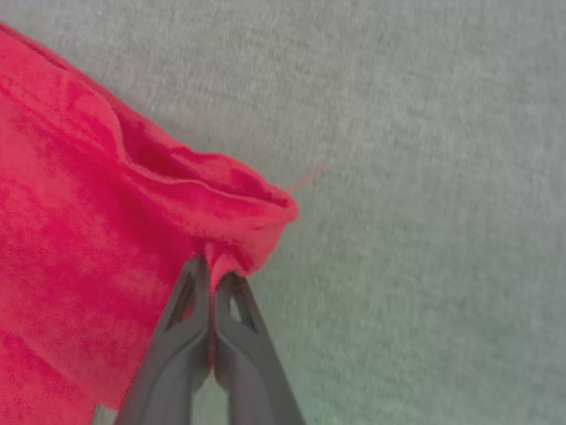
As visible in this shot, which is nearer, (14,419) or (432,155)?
(14,419)

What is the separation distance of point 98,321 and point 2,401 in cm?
3.4

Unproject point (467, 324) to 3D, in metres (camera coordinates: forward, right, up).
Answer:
(0.138, 0.055, -0.034)

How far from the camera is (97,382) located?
0.109 metres

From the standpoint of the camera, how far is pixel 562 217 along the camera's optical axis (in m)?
0.151

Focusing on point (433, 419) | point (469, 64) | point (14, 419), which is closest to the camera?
point (14, 419)

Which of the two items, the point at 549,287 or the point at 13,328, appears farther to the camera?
the point at 549,287

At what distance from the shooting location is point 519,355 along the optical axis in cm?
14.0

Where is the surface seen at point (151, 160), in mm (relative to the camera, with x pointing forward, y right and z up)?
(117, -39, 15)

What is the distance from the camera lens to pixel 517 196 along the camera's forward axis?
0.149 meters

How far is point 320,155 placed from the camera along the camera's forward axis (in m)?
0.136

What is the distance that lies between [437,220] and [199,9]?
0.105m

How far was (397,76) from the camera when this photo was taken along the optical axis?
14.8cm

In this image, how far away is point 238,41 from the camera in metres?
0.138

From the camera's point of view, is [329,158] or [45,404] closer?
[45,404]

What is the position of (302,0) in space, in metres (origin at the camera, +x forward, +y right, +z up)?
(0.146, 0.007, 0.075)

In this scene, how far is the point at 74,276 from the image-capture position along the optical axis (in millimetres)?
111

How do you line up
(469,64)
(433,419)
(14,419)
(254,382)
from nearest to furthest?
(254,382) < (14,419) < (433,419) < (469,64)

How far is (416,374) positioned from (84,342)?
0.097 m

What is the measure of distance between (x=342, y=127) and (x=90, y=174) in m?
0.082

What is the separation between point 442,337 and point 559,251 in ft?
0.162

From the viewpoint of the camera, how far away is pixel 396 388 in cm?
13.1

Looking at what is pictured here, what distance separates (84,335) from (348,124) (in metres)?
0.104
